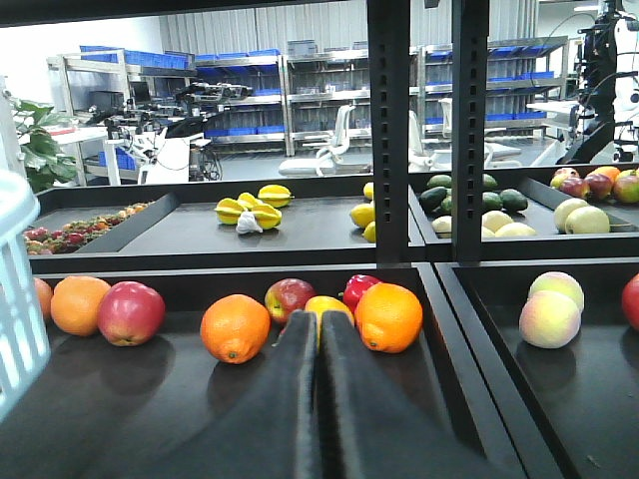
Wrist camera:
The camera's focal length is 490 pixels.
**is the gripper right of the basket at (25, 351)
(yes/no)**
yes

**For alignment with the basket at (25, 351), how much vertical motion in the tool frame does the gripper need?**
down by 15.3 cm

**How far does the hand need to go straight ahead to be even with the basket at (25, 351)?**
21.6 cm

